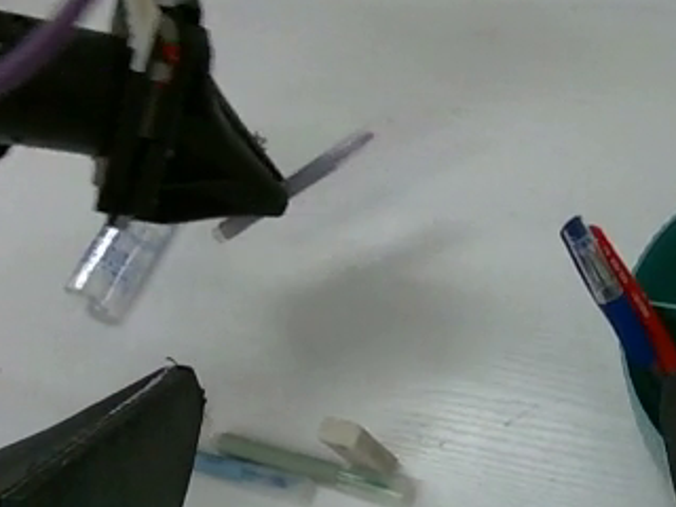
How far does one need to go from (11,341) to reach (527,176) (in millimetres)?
353

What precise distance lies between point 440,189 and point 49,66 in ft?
0.780

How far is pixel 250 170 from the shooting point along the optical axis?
1.398 ft

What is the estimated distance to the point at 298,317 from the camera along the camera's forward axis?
0.497 metres

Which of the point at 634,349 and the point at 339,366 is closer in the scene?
the point at 634,349

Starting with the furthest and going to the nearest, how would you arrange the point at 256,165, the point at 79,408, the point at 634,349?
the point at 79,408, the point at 256,165, the point at 634,349

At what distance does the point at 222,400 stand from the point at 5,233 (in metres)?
0.245

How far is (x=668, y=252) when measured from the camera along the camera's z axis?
34.5cm

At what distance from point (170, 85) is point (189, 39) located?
2.2 cm

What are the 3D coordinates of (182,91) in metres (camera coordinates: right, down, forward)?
(-0.067, -0.070, 0.372)

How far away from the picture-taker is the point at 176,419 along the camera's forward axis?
14.1 cm

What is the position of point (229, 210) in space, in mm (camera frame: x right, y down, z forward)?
(-55, -22, 436)

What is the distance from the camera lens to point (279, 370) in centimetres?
48.3

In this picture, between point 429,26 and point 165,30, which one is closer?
point 165,30

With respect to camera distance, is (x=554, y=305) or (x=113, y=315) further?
(x=113, y=315)

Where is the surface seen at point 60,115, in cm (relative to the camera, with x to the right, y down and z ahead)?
(-11.6, -5.8, 36.6)

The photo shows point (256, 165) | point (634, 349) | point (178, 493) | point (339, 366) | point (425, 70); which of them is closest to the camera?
point (178, 493)

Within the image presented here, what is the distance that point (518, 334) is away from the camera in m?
0.438

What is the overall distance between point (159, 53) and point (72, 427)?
0.265 metres

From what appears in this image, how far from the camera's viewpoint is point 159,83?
0.363 m

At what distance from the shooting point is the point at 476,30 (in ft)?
1.840

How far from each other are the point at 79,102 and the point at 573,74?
0.299 metres

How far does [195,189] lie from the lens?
16.61 inches
